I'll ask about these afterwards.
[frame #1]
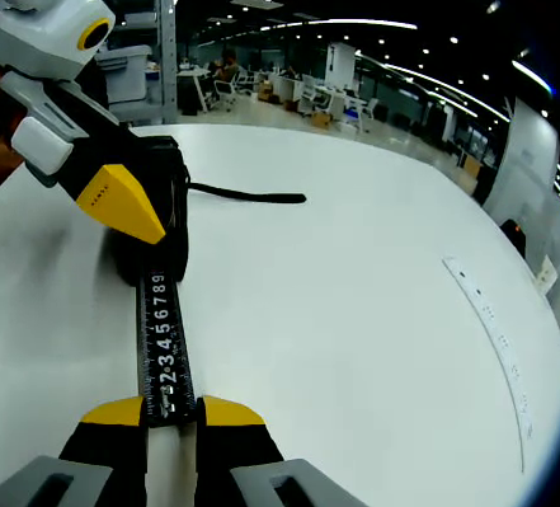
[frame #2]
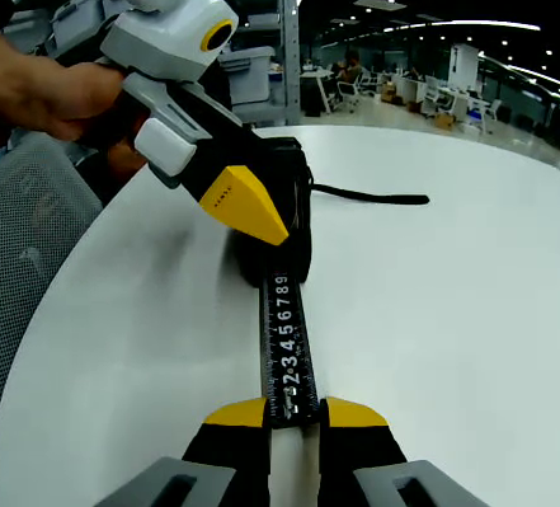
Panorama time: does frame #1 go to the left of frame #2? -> no
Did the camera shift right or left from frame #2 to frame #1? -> right
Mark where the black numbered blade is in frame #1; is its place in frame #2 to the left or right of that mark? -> right
